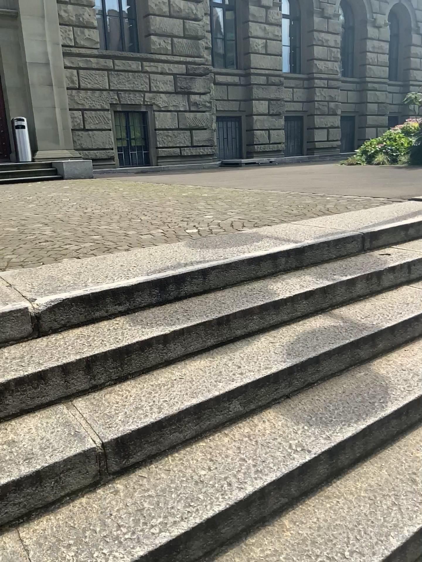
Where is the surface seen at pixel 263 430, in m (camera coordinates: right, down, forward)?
(0.20, 0.59, 1.77)

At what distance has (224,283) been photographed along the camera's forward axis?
97.3 inches

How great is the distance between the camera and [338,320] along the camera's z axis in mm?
2379

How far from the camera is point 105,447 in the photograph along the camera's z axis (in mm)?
1491

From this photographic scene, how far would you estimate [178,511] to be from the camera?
1.41m

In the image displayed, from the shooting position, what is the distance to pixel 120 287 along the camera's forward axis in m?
2.16

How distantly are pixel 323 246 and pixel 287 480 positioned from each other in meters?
1.73

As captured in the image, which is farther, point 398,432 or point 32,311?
point 32,311

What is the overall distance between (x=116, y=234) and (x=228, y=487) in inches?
90.6

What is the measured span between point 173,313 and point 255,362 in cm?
44

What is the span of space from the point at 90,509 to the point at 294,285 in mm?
1508

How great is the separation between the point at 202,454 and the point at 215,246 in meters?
1.47

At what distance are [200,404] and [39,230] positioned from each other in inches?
95.4

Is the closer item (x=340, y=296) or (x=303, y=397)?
(x=303, y=397)

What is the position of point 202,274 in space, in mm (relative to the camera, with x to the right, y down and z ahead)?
(-41, -2, 2410)

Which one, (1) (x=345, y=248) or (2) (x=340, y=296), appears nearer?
(2) (x=340, y=296)

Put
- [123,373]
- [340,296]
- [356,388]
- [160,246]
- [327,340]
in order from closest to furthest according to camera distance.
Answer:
1. [123,373]
2. [356,388]
3. [327,340]
4. [340,296]
5. [160,246]

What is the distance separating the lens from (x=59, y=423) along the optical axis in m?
1.61

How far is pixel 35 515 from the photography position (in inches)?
54.4

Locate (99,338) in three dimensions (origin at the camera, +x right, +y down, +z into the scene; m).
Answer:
(-0.46, 0.26, 1.94)

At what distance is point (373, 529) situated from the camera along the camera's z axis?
58.5 inches

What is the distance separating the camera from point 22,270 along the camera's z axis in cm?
255

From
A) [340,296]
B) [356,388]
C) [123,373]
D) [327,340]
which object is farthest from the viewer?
[340,296]
